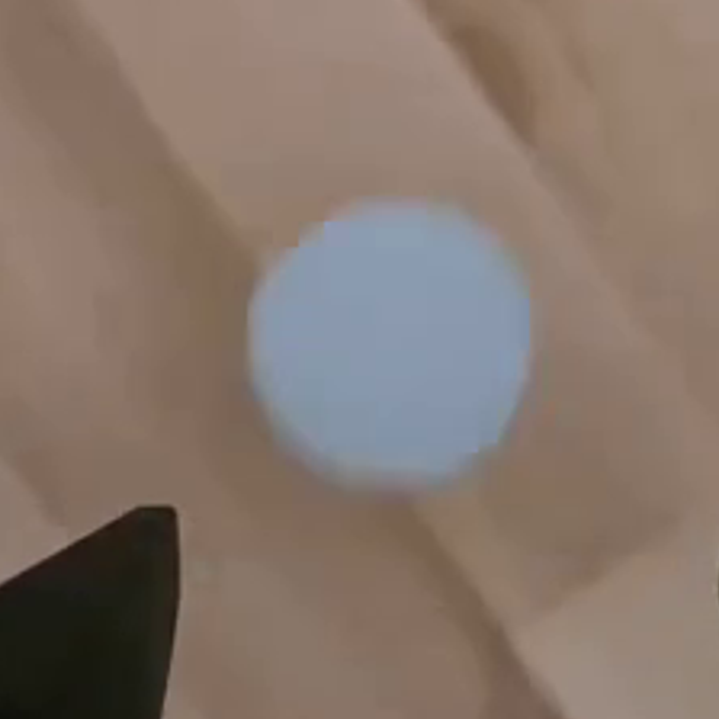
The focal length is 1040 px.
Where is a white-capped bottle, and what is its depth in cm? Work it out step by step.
Location: (389, 341)
Opposite edges: (388, 200), (388, 486)
Apparent size = 486 − 200 = 286 px
Actual size ≈ 2.6 cm
Distance = focal length × actual size / apparent size = 1040 × 2.6 / 286 = 9.5 cm
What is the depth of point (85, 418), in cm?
15.6
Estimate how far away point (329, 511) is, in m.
0.157
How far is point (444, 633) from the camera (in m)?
0.159
